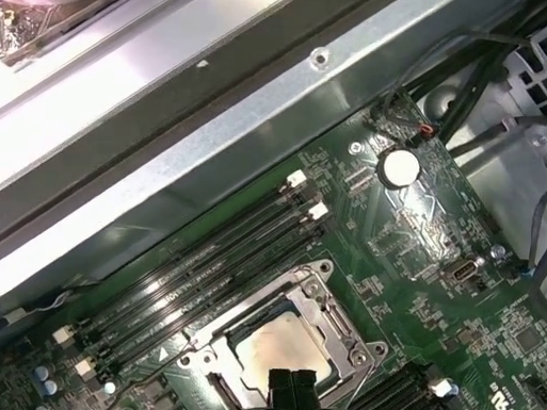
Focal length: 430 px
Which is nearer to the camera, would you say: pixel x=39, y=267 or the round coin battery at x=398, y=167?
Pixel x=39, y=267 is in front.

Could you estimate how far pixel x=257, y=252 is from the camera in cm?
It's roughly 23.5cm from the lens.

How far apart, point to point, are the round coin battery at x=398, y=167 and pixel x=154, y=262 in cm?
About 14.6cm.

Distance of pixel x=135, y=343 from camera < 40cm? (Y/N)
Y

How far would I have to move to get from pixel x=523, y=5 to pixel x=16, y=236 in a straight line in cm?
28.0cm

